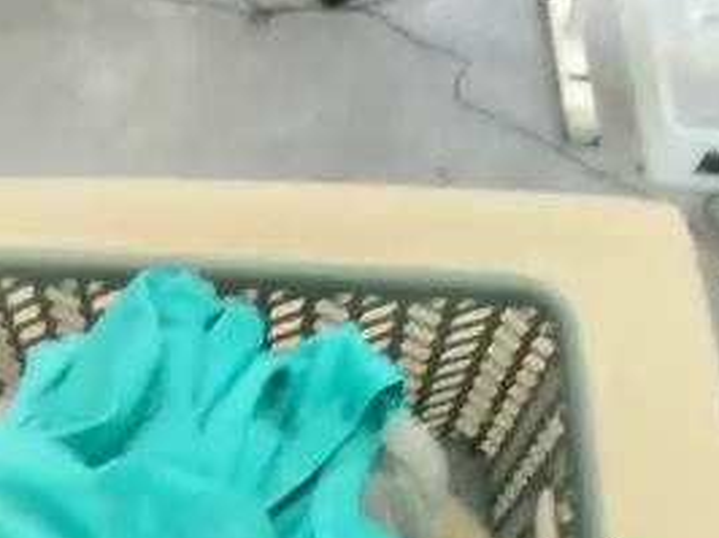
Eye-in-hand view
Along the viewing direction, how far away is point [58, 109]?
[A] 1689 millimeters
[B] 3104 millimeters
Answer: [A]
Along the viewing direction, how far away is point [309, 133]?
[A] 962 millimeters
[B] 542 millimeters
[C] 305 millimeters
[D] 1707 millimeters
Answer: [D]
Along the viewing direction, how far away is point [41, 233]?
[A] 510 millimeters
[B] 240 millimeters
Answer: [A]
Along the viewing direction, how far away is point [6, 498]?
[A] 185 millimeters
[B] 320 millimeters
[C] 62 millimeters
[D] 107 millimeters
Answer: [A]
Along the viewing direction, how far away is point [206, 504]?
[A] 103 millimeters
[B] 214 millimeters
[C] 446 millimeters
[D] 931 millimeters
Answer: [B]
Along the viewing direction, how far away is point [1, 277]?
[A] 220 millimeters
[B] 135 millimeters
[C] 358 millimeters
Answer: [C]
